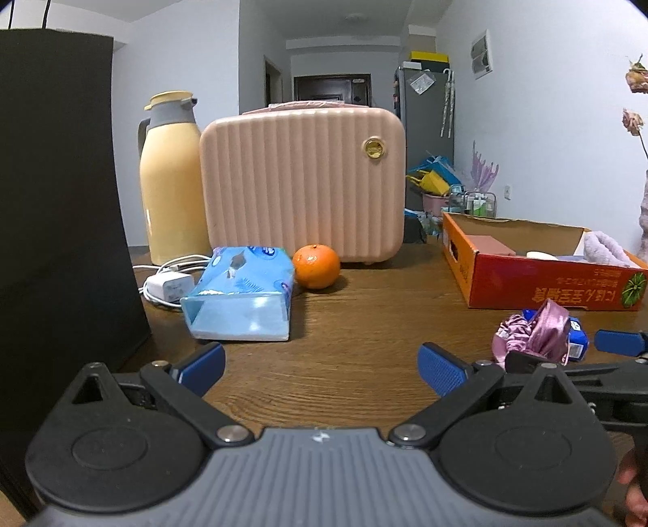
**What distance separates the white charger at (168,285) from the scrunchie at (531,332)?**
approx. 15.5 inches

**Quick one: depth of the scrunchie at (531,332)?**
approx. 8.2 inches

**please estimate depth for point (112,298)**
approx. 9.2 inches

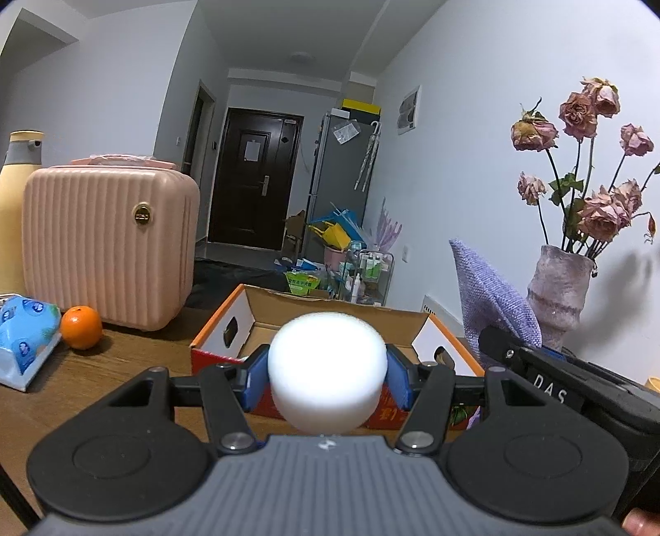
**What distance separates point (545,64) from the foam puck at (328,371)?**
approx. 48.3 inches

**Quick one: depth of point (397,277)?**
approx. 77.5 inches

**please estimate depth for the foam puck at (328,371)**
approx. 4.6 inches

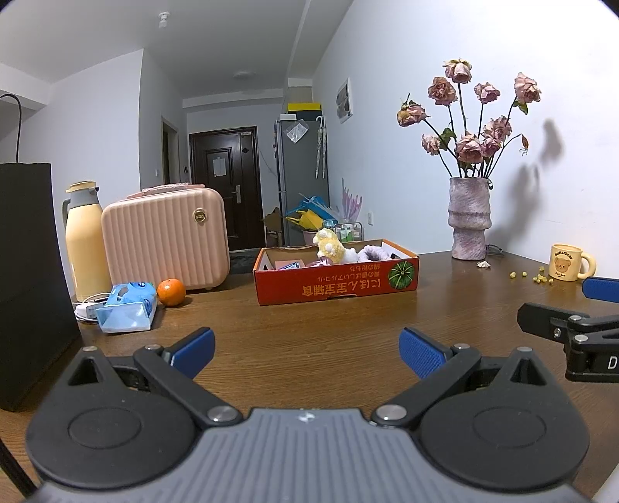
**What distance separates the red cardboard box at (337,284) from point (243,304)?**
approx. 7.5 inches

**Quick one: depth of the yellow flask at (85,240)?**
approx. 22.2 inches

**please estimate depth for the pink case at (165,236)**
approx. 23.5 inches

